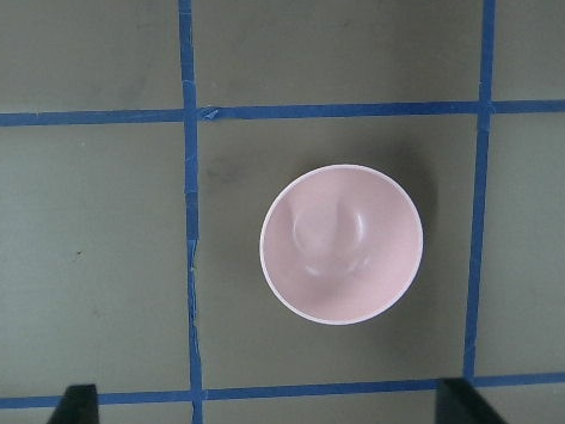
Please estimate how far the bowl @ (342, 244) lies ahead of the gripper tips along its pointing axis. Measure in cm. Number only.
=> 29.3
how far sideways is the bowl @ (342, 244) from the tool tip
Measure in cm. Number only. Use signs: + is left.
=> -8.3
